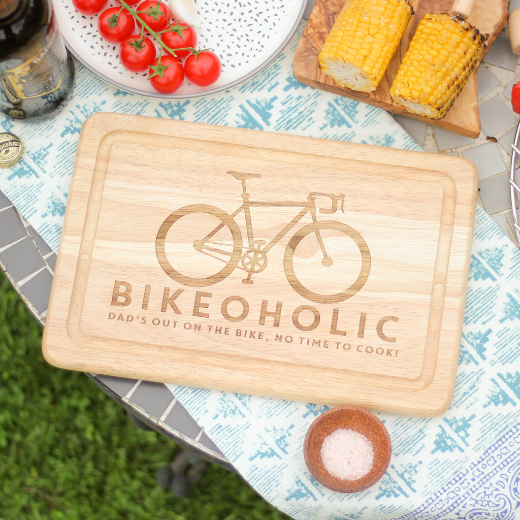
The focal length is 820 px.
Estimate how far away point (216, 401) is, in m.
0.683
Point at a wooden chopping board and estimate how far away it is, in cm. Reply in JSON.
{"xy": [270, 275], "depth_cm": 68.0}
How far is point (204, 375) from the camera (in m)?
0.672
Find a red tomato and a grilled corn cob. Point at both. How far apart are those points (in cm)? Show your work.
Red tomato: at (167, 74), depth ≈ 68.1 cm
Grilled corn cob: at (436, 65), depth ≈ 66.9 cm
Gap in the image plane ≈ 22.1 cm
Depth gap = 68.1 - 66.9 = 1.2 cm
Total distance = sqrt(gap in the image plane^2 + depth gap^2) = sqrt(22.1^2 + 1.2^2) = 22.1 cm
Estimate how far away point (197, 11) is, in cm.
71.1
